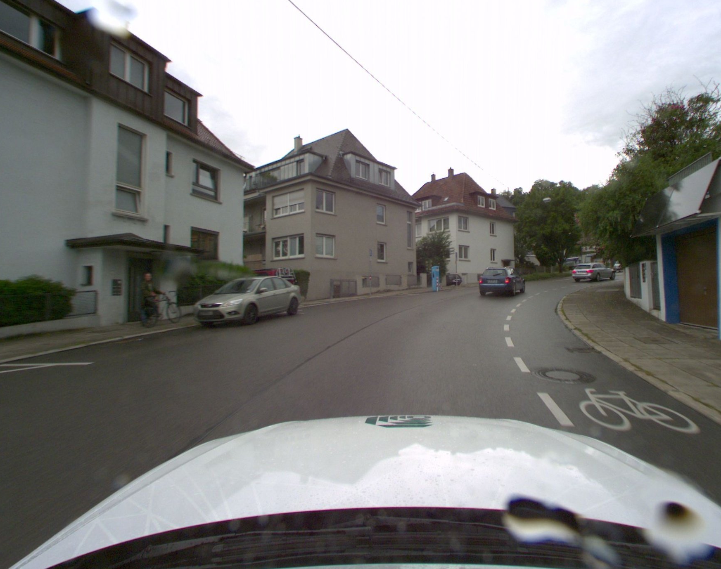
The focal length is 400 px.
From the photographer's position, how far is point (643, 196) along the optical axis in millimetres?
11084

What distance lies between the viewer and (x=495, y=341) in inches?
314

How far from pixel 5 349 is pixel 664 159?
57.1 ft

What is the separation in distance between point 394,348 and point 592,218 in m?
8.53

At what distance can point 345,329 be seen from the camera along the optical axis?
32.8ft

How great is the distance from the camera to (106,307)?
43.5ft

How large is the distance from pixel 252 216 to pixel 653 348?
30914mm

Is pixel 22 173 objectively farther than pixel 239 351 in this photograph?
Yes

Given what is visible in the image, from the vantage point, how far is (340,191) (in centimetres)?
2832

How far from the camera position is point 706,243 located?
828 centimetres

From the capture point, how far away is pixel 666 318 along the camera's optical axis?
9849 millimetres

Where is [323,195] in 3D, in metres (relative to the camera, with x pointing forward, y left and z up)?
(27.36, 2.39, 6.00)

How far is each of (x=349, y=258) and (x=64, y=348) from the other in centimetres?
2040

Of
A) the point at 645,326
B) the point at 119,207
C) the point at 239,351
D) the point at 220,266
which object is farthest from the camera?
the point at 220,266

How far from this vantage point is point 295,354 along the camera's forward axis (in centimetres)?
733

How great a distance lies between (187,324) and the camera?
13054 millimetres

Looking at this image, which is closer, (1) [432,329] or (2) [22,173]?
(1) [432,329]

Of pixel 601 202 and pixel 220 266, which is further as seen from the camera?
pixel 220 266

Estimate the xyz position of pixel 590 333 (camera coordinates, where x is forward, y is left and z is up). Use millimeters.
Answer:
(8602, -5149, -1081)

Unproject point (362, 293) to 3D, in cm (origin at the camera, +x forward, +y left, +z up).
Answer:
(2815, -27, -60)

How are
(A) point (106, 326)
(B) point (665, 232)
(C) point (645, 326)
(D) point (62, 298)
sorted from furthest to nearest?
(A) point (106, 326) → (D) point (62, 298) → (B) point (665, 232) → (C) point (645, 326)

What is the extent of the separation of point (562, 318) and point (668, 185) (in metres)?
4.56

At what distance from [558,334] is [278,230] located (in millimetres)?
22989
